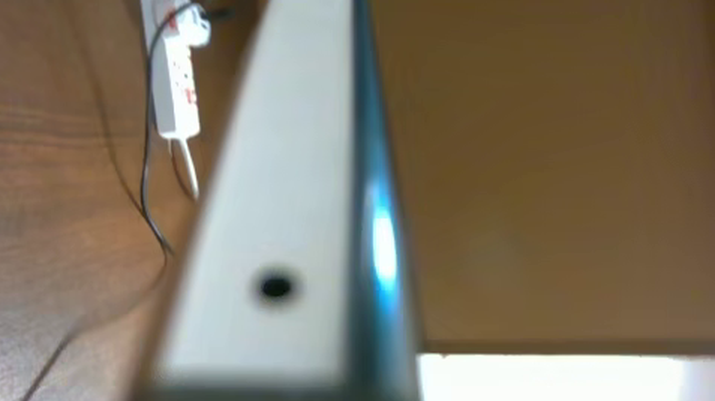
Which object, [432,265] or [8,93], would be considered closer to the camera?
[8,93]

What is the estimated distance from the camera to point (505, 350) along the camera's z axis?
87.5 cm

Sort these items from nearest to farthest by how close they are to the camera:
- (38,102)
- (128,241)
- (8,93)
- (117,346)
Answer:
1. (8,93)
2. (38,102)
3. (117,346)
4. (128,241)

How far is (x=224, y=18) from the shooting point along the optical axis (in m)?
0.733

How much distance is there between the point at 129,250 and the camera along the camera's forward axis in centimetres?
46.4

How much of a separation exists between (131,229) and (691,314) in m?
0.847

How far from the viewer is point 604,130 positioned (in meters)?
0.812

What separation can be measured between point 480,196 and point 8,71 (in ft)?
2.324

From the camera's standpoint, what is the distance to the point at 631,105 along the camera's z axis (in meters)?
0.800

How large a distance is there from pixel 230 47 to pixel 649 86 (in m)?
0.675

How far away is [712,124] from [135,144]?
0.840 meters

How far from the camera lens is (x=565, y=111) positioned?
819 mm

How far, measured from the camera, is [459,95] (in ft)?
2.789

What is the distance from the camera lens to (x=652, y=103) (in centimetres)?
79.4

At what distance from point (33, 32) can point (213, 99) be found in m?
0.316

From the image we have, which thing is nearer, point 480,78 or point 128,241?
point 128,241

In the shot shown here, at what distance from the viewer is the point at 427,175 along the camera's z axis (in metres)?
0.877

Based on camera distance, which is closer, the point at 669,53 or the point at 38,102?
the point at 38,102

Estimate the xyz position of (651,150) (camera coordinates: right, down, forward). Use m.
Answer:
(0.472, -0.082, 0.801)

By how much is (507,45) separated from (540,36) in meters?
0.054

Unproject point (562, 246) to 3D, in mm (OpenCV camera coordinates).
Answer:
(345, 76, 843)

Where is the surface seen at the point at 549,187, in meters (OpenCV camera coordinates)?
(0.322, -0.022, 0.837)

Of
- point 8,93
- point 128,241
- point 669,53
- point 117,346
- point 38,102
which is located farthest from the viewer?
point 669,53
